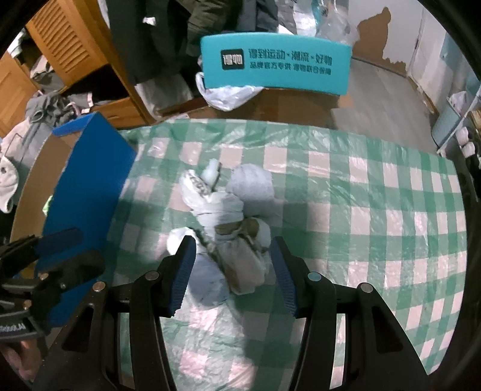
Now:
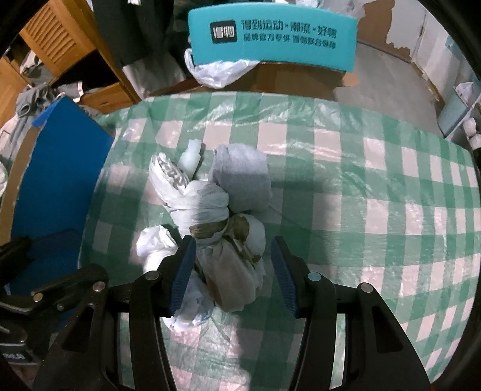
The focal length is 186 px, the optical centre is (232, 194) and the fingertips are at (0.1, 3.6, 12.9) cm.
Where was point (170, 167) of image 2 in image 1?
[198, 180]
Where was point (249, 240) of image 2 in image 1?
[259, 235]
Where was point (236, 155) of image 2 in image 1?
[248, 173]
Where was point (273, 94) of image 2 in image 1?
[276, 123]
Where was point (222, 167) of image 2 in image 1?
[239, 182]
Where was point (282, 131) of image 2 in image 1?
[283, 154]
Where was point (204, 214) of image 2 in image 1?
[226, 216]
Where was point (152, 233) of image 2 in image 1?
[180, 232]
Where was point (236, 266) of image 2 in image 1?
[249, 256]
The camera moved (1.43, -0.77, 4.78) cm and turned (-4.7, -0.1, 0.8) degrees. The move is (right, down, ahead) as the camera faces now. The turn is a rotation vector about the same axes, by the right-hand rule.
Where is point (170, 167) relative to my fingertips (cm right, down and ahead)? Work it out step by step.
Same point in image 1: (198, 180)
Lens distortion: small
Without the rotation = (198, 180) rotated by (4.7, 0.1, -0.8) degrees = (198, 165)
Shift in x = 198 − 170 = 28 px
Pixels from centre = 198 − 232 = -34 px
Depth = (focal length × move right − pixels from centre × move ahead) / shift = (186 × 1.43 − (-34) × 4.78) / 28 = (265.98 − (-162.52)) / 28 = 428.5 / 28 = 15.3 cm
Right of the camera ≈ -5.4 cm
Down from the camera ≈ -2.4 cm
Offset = (right, down, depth) − fingertips = (-5.4, -2.4, 15.3) − (0.1, 3.6, 12.9) = (-5.5, -6.0, 2.4) cm
Between the fingers? no
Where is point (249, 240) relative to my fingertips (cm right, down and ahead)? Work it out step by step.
Same point in image 1: (259, 235)
Lens distortion: small
Without the rotation = (259, 235) rotated by (4.7, 0.1, -0.8) degrees = (259, 219)
Shift in y = 219 − 240 = -21 px
Pixels from centre = 219 − 194 = 25 px
Depth = (focal length × move down − pixels from centre × move ahead) / shift = (186 × (-0.77) − 25 × 4.78) / (-21) = (-143.22 − 119.5) / (-21) = -262.72 / (-21) = 12.5 cm
Right of the camera = (x − centre x) × depth / focal length = (249 − 232) × 12.5 / 186 = 1.1 cm
Down from the camera = (y − centre y) × depth / focal length = (240 − 194) × 12.5 / 186 = 3.1 cm
Offset = (right, down, depth) − fingertips = (1.1, 3.1, 12.5) − (0.1, 3.6, 12.9) = (1.0, -0.5, -0.4) cm
Between the fingers? yes
